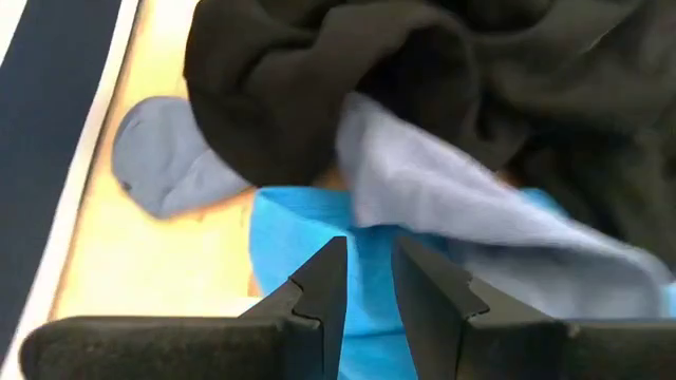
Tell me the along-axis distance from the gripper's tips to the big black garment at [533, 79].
5.2cm from the fingertips.
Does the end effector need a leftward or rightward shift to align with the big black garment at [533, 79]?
My answer: right.
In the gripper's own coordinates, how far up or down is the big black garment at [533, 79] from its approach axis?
The gripper should go 5.2cm up.
